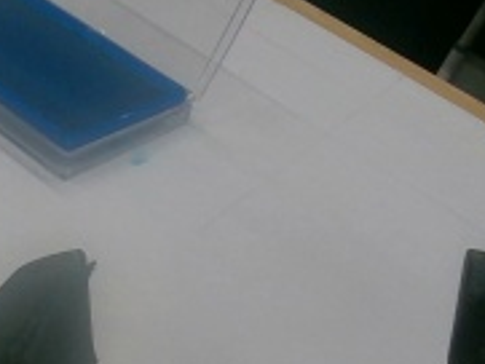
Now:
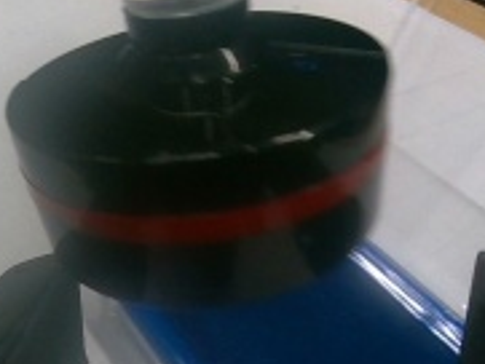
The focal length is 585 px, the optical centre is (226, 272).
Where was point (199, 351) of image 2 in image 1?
out of view
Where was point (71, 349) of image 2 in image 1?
on the gripper
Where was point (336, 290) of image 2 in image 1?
[22, 16]
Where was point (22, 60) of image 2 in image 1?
out of view
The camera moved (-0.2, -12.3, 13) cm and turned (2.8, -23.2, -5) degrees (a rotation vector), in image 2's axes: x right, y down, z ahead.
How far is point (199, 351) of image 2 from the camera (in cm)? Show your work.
In image 1: out of view, so can't triangulate
Depth ≈ 16.3 cm
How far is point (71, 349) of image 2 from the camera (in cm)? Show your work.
In image 1: it moves with the camera, so can't triangulate
Depth ≈ 8.9 cm
